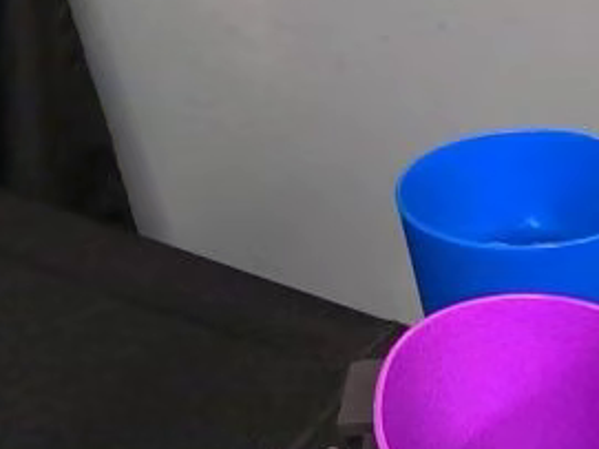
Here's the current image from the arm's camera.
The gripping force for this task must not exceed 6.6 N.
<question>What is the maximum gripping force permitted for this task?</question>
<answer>The maximum permitted gripping force is 6.6 N.</answer>
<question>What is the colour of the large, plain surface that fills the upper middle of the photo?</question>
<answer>The large, plain surface is grey.</answer>
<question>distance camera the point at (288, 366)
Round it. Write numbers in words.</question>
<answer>Forty-three centimetres</answer>
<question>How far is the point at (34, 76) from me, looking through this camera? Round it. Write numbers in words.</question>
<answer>Ninety-one centimetres</answer>
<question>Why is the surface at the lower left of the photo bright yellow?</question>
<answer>The surface at the lower left is not bright yellow; it is black or very dark.</answer>
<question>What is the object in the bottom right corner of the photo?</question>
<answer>A purple cup</answer>
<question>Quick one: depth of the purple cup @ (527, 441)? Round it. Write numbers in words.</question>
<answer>Seventeen centimetres</answer>
